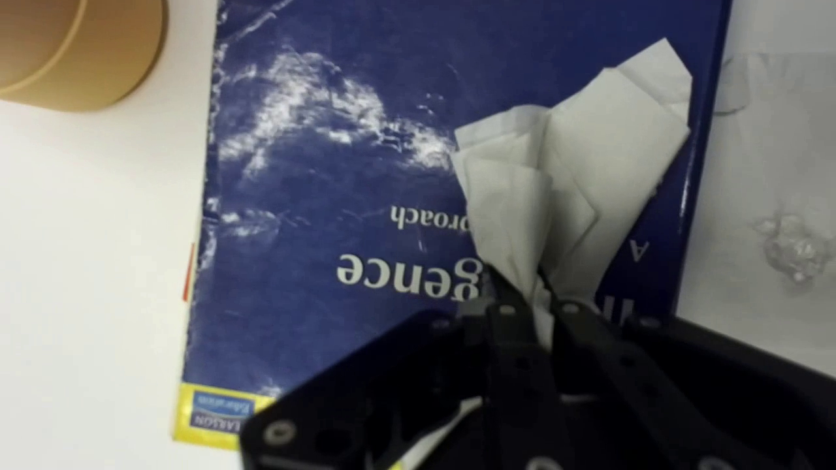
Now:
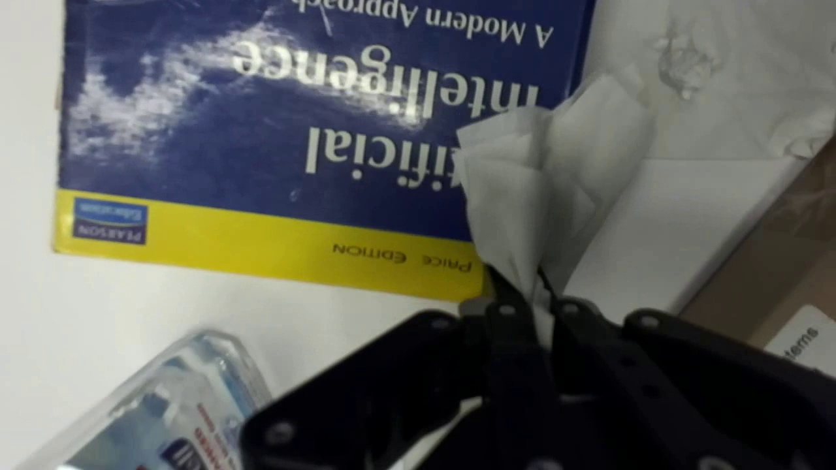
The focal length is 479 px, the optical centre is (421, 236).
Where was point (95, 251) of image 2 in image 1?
[207, 440]
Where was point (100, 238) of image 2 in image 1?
[212, 428]
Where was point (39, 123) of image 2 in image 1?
[167, 295]
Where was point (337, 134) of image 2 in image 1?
hidden
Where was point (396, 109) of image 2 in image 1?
hidden
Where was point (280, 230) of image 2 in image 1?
hidden
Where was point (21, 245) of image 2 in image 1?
[144, 399]
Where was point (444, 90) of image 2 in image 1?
hidden
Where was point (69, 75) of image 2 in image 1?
[198, 284]
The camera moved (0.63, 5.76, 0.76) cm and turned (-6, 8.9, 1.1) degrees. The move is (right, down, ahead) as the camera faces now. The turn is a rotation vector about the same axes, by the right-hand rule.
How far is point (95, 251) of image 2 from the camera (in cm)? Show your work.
Match in image 1: (207, 440)
Lens distortion: small
Corrected for the turn = (207, 440) rotated by (6, -8.9, -1.1) degrees = (125, 402)
Shift in y = 402 - 251 = 151 px
Pixels from centre = 402 - 236 = 166 px
Depth = (focal length * move down - pixels from centre * move ahead) / shift = (479 * 5.76 - 166 * 0.76) / 151 = (2759.04 - 126.16) / 151 = 2632.88 / 151 = 17.4 cm
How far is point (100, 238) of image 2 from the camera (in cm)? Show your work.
Match in image 1: (212, 428)
Lens distortion: small
Corrected for the turn = (212, 428) rotated by (6, -8.9, -1.1) degrees = (130, 390)
Shift in y = 390 - 238 = 152 px
Pixels from centre = 390 - 236 = 154 px
Depth = (focal length * move down - pixels from centre * move ahead) / shift = (479 * 5.76 - 154 * 0.76) / 152 = (2759.04 - 117.04) / 152 = 2642 / 152 = 17.4 cm
